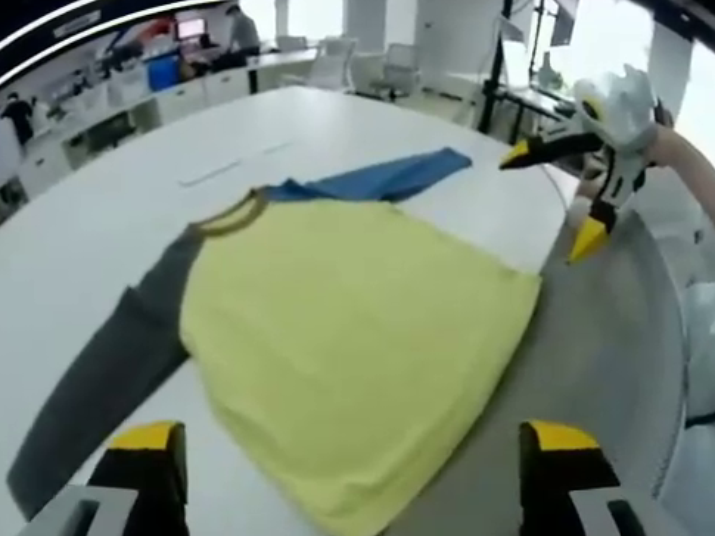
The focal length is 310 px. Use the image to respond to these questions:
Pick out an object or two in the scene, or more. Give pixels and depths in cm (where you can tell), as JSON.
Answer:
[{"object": "big white table", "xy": [28, 287]}, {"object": "grey sleeve", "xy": [109, 383], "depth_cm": 23.3}, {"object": "shirt", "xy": [345, 339], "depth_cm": 29.5}, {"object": "blue sleeve", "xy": [375, 177], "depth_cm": 53.9}]

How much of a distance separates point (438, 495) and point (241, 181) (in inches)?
21.68

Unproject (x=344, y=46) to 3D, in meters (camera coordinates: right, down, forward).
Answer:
(-0.098, -1.878, 2.156)

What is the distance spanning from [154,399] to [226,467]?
10.2 centimetres

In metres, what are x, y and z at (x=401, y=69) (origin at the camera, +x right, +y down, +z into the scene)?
(0.531, -2.366, 3.160)

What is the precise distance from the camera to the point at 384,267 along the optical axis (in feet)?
1.214

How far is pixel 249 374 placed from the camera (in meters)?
0.259

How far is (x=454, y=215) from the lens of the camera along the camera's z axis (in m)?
0.467

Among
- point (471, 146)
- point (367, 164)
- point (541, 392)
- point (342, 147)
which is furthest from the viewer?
point (471, 146)

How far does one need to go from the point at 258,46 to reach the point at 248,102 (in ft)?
12.810

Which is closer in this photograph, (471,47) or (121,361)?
(121,361)

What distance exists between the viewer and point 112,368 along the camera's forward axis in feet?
0.808

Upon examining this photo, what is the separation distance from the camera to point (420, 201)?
49.1 centimetres

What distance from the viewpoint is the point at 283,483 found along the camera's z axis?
191 mm

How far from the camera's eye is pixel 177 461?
2.89 inches

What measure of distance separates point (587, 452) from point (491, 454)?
0.181 metres

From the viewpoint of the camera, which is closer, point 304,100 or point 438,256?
point 438,256

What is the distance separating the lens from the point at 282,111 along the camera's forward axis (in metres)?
0.888
